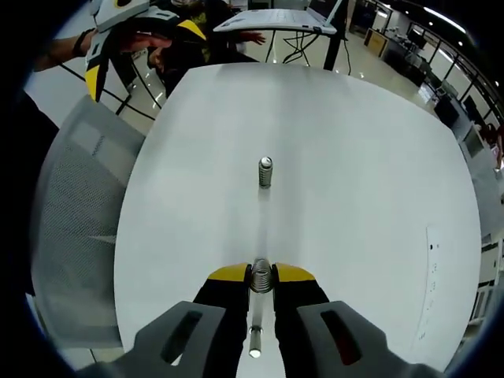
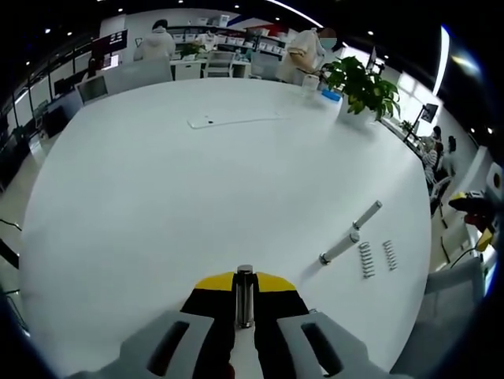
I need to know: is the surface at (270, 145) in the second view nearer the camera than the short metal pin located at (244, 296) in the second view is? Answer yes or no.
No
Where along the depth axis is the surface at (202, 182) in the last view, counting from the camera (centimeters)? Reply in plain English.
The camera is 22.2 centimetres from the surface at (202, 182) in the last view.
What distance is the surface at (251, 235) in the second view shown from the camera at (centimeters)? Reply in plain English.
About 18.4 centimetres.
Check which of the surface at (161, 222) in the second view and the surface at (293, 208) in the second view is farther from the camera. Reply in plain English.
The surface at (293, 208) in the second view, I'd say.
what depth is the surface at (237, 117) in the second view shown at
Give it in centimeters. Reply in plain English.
The depth is 38.1 centimetres.
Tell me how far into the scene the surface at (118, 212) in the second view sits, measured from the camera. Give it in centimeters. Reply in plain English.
It's roughly 16.6 centimetres from the lens.
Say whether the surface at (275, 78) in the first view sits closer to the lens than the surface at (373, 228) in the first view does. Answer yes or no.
No
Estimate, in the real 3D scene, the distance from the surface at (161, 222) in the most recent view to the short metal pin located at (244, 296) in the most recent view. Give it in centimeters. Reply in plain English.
12.6 centimetres or so.
